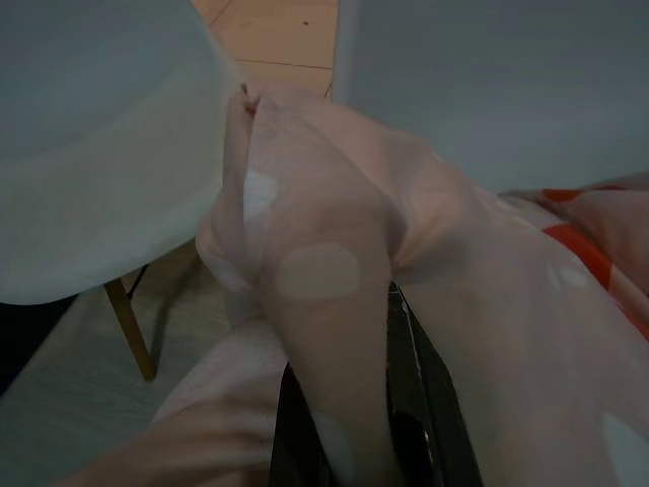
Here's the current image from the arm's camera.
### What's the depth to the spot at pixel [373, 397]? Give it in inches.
Depth: 2.6 inches.

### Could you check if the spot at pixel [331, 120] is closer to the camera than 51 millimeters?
No.

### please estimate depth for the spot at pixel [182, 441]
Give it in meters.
Looks like 0.106 meters.

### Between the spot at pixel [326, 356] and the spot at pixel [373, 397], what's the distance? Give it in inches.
They're about 0.4 inches apart.

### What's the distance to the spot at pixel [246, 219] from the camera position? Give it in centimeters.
I'd estimate 8.5 centimeters.

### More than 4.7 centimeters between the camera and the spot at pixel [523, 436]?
Yes.

